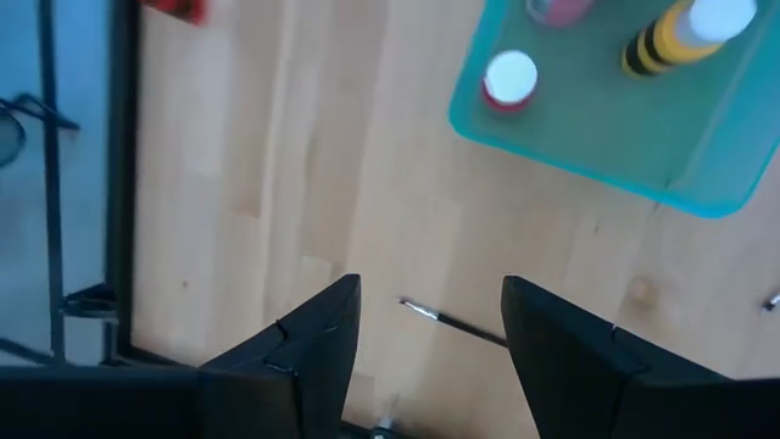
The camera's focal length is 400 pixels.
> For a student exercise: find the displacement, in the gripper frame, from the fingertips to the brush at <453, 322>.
Should be 43 millimeters to the right, 149 millimeters down and 207 millimeters forward.
